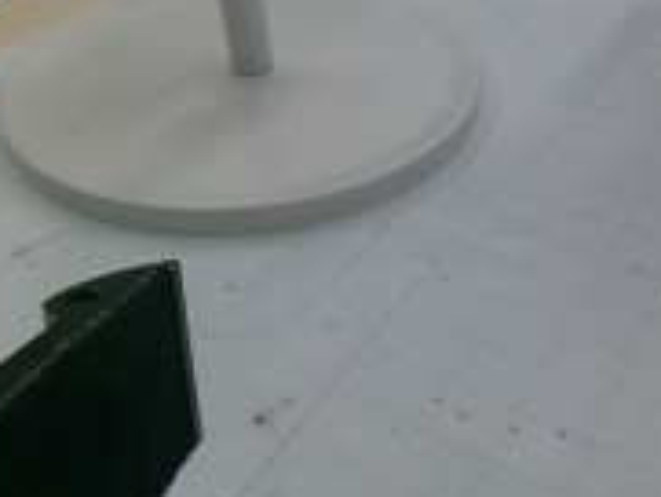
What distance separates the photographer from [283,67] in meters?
0.37

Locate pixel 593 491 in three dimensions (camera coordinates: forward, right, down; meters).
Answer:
(0.210, 0.073, 0.068)

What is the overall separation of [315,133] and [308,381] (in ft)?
0.40

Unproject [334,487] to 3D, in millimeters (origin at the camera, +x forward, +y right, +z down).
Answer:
(219, 2, 65)

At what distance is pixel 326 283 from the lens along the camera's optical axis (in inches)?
11.05

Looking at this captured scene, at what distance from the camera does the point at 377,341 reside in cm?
25.9

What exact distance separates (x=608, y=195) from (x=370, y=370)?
131 millimetres

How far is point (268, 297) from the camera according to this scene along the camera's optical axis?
0.28 metres

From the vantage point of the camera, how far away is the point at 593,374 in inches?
9.48

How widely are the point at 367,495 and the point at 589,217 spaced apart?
0.15m

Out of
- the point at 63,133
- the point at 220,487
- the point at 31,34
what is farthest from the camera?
the point at 31,34

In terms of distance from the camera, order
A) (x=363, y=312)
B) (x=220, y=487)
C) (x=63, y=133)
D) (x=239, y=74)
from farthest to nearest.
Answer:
1. (x=239, y=74)
2. (x=63, y=133)
3. (x=363, y=312)
4. (x=220, y=487)

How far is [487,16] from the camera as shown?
1.421 feet

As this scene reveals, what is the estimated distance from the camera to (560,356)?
247 mm

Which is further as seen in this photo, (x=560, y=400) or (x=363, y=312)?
(x=363, y=312)

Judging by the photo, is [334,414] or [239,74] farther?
[239,74]

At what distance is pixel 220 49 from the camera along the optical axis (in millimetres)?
388

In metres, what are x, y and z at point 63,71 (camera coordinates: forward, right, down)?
(0.377, -0.114, -0.078)

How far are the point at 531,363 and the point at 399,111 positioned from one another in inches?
5.50

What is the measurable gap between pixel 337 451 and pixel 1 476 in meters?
0.17

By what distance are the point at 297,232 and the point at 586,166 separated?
0.12 metres

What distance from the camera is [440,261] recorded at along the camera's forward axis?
0.936 ft

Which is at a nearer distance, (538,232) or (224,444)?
(224,444)
